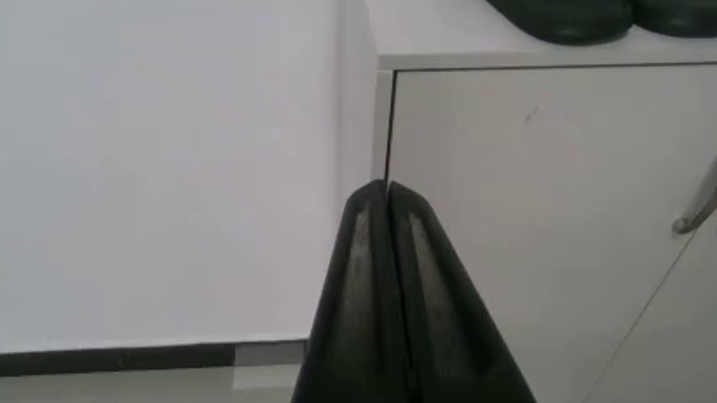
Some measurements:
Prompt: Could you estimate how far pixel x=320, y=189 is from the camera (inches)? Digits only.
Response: 31.3

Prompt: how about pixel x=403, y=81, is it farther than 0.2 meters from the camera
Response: Yes

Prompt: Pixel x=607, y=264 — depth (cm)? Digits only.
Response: 50.6

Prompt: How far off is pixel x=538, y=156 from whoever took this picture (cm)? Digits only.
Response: 40.6

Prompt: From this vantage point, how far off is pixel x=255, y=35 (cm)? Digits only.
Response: 64.8

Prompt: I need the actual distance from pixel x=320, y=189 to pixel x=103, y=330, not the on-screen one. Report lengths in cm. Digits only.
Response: 48.7

